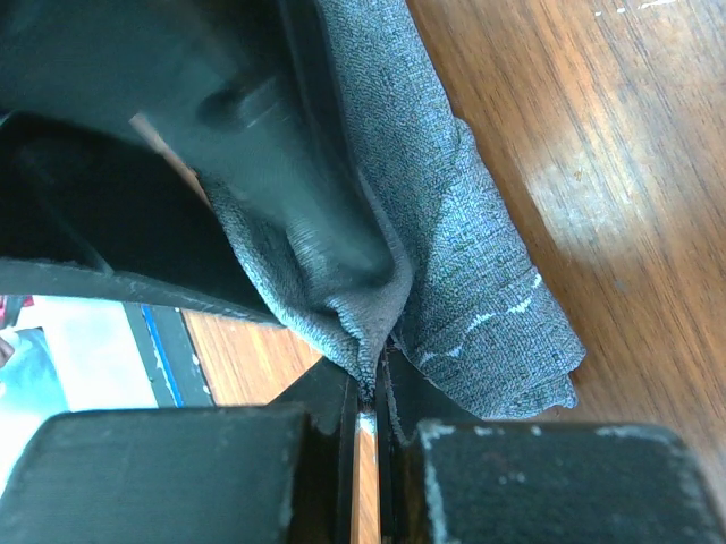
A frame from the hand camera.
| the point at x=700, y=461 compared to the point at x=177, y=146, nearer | the point at x=177, y=146 |
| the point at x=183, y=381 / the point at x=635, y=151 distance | 35.6 cm |
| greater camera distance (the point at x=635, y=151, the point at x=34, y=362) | the point at x=34, y=362 |
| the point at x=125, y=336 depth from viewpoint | 43.8 cm |
